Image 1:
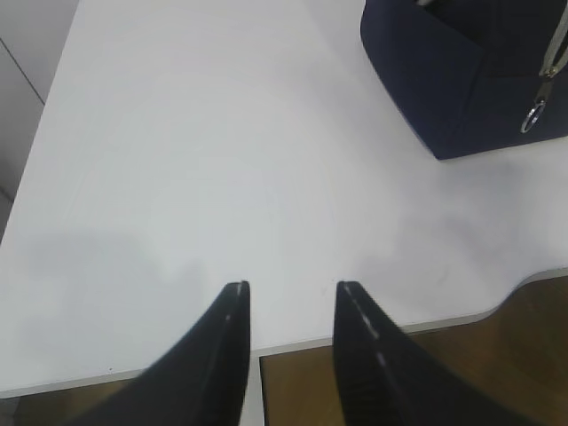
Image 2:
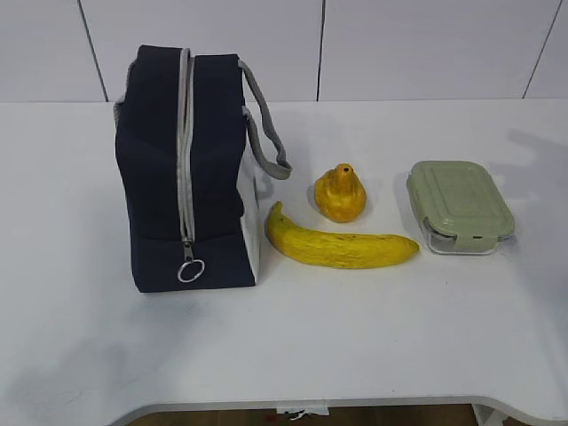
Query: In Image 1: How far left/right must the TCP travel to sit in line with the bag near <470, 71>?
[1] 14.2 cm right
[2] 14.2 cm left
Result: 1
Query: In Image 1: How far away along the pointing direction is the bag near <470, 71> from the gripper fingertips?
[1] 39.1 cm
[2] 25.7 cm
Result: 2
